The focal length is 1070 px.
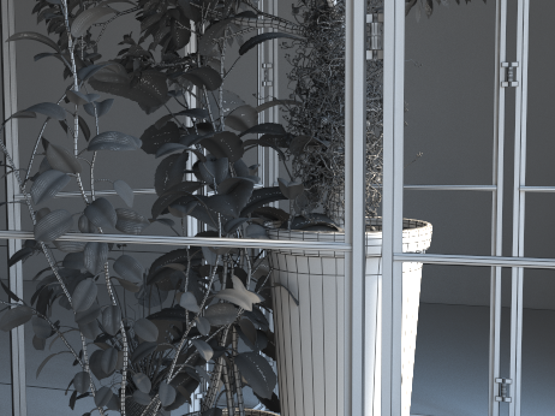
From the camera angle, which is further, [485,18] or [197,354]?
[485,18]

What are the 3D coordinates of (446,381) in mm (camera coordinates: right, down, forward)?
(935, 965, 5955)

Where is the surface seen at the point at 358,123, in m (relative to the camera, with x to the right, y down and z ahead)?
(0.19, -0.20, 2.59)

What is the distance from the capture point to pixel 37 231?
9.44ft

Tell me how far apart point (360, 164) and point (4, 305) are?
6333 mm

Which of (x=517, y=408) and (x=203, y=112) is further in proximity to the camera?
(x=517, y=408)

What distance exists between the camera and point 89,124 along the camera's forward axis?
9.45 meters

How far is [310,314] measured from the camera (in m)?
3.44

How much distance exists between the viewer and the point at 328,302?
11.2ft

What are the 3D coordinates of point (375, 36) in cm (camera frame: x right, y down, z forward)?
(23, -41, 258)

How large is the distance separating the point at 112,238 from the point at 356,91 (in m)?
0.77

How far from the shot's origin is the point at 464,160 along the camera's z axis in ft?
27.5

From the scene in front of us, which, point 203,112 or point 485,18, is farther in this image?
point 485,18

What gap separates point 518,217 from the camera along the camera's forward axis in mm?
4877

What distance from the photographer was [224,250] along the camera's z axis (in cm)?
325

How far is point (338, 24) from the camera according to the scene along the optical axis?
3.51 m

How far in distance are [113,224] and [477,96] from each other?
5.92m

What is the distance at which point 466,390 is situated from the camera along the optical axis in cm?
577

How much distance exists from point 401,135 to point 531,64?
5.88 metres

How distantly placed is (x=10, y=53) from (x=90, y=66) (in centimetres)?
139

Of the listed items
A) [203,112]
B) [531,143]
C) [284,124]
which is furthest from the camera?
[284,124]

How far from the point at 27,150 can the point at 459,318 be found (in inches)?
168

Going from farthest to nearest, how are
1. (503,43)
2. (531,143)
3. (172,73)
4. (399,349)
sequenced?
(531,143) > (503,43) > (172,73) > (399,349)
